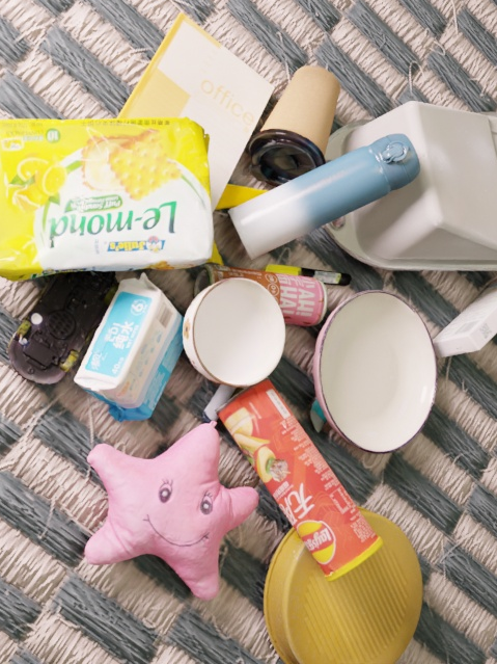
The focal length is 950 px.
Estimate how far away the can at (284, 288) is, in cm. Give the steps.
Edges: (195, 285), (326, 304)
Actual size across the view: about 15.1 cm
Size in pixels = sqrt((326 - 195)^2 + (304 - 285)^2) = 132 px
Distance = focal length * actual size / size in pixels = 950 * 15.1 / 132 = 108.7 cm
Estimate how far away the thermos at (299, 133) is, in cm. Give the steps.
Edges: (334, 75), (266, 183)
Actual size across the view: about 15.1 cm
Size in pixels = sqrt((334 - 266)^2 + (183 - 75)^2) = 128 px
Distance = focal length * actual size / size in pixels = 950 * 15.1 / 128 = 112.1 cm
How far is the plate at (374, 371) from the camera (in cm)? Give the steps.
Edges: (376, 290), (376, 453)
Actual size across the view: about 19.3 cm
Size in pixels = 453 - 290 = 163 px
Distance = focal length * actual size / size in pixels = 950 * 19.3 / 163 = 112.5 cm
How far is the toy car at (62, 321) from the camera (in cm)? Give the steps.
Edges: (88, 272), (30, 381)
Actual size across the view: about 12.7 cm
Size in pixels = sqrt((88 - 30)^2 + (381 - 272)^2) = 123 px
Distance = focal length * actual size / size in pixels = 950 * 12.7 / 123 = 98.1 cm
